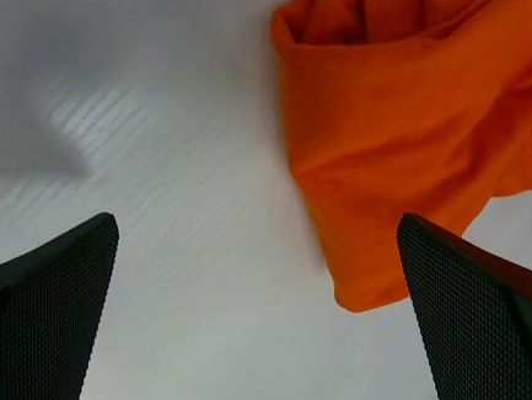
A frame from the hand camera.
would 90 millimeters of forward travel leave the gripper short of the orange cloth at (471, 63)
No.
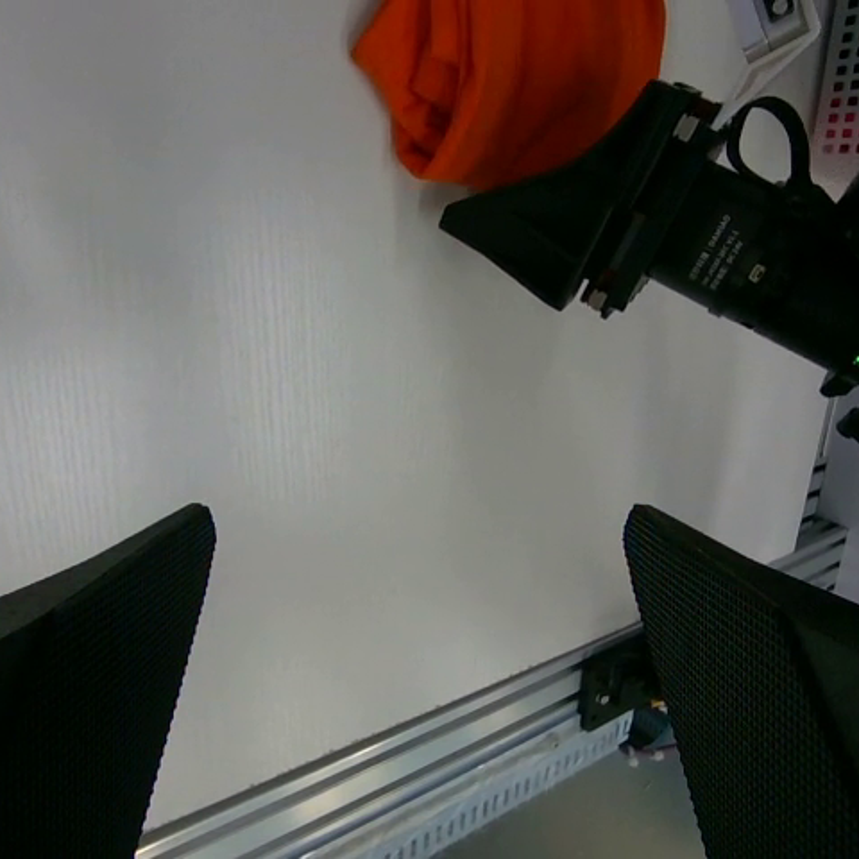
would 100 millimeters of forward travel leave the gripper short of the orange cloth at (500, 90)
Yes.
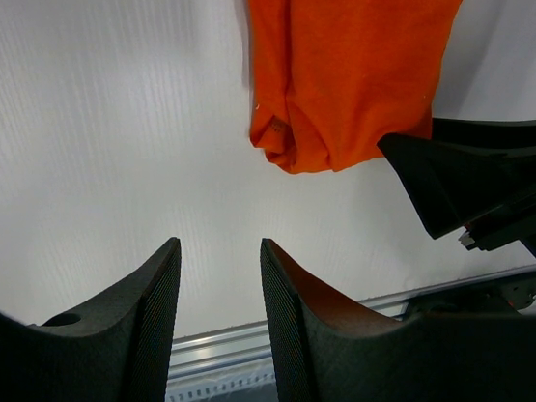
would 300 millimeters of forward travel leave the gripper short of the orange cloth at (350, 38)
No.
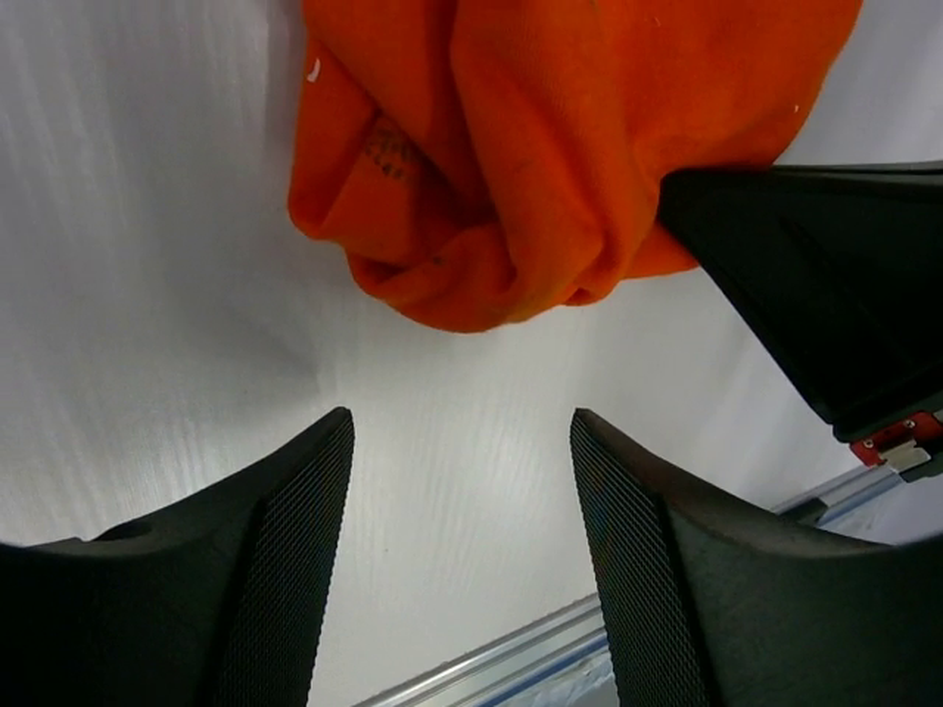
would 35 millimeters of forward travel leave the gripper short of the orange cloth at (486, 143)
No.
